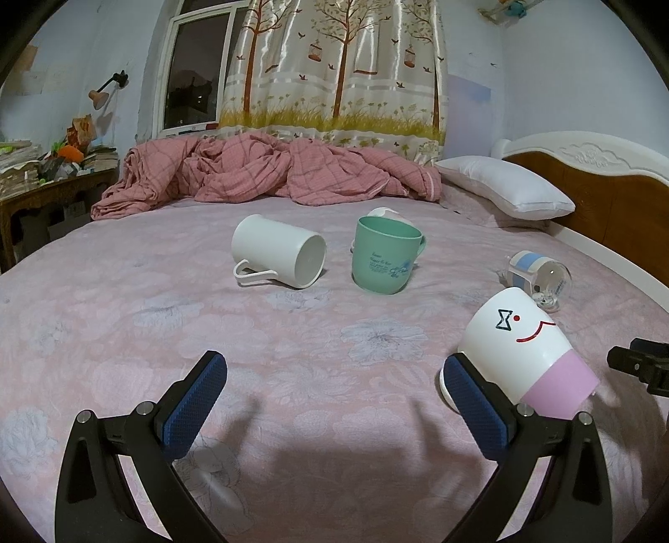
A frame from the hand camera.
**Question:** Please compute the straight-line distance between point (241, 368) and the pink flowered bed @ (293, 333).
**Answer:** Estimated: 2.6 inches.

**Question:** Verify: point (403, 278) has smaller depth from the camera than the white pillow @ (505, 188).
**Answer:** yes

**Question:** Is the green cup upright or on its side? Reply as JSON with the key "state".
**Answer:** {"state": "upright"}

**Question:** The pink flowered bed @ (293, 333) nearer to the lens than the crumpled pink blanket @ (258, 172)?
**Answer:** yes

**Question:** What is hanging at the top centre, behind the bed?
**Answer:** It is a light-coloured curtain printed with trees, birds and grass.

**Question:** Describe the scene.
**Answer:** Several cups and mugs sit on a bed with a pale pink floral sheet, some of them tipped over, with two dark gripper fingers in the foreground. Behind them are a rumpled pink blanket, a white pillow and a white and brown headboard. A window with a patterned curtain is at the back, and a cluttered wooden table stands at the left.

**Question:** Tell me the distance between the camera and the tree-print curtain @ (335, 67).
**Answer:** That's 40.2 inches.

